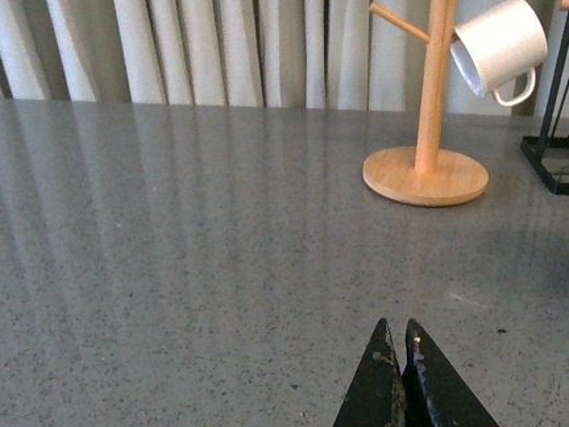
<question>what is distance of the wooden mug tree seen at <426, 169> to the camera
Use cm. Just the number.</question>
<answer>51.3</answer>
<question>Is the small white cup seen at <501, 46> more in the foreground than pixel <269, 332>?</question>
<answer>nope</answer>
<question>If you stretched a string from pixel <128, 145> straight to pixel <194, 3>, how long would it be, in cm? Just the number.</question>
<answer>21.1</answer>
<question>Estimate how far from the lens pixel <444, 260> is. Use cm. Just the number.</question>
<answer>40.0</answer>
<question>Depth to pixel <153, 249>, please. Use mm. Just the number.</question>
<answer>422</answer>
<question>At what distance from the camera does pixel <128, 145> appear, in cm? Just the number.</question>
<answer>62.1</answer>
